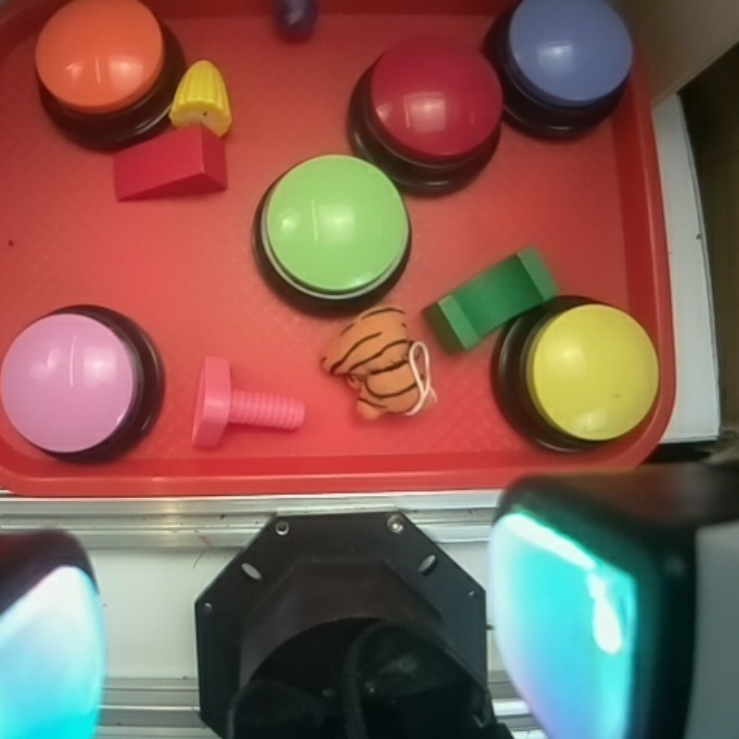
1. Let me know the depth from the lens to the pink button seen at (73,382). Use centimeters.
It's roughly 24.6 cm from the lens.
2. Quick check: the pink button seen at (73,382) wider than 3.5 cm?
Yes.
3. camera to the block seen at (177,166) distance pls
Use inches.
The camera is 10.6 in from the block seen at (177,166).
